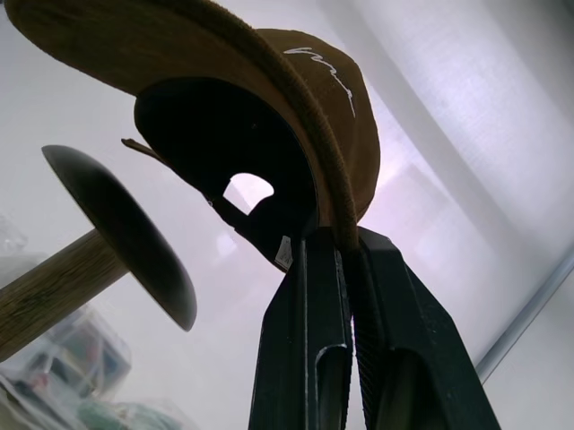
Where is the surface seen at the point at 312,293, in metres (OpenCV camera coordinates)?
(0.006, 0.015, 0.069)

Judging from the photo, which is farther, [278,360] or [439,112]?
[439,112]

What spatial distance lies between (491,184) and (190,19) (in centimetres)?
89.3

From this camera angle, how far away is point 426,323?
0.211 ft

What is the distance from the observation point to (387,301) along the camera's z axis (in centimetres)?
6.7

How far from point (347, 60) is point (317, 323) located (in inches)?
4.67

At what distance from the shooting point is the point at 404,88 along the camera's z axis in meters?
0.75

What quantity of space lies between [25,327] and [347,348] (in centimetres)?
19.5

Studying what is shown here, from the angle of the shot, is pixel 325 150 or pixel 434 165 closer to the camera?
pixel 325 150

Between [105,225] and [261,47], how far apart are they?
0.423 ft

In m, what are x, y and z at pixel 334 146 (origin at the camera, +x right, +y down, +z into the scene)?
(0.011, -0.015, 0.079)

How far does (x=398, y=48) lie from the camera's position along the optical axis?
29.26 inches

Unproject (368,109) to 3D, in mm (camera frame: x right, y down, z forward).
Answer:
(35, -43, 146)

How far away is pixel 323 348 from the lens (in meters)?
0.06

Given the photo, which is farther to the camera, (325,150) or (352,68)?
(352,68)

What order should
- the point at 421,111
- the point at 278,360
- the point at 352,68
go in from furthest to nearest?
the point at 421,111, the point at 352,68, the point at 278,360

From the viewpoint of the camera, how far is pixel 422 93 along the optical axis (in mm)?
760

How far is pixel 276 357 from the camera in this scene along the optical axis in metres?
0.06

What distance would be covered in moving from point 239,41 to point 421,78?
0.80 metres

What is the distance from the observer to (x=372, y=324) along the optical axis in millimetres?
66

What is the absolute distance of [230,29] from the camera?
0.229 feet

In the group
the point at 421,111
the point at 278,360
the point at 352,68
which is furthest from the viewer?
the point at 421,111

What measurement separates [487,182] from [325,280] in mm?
875
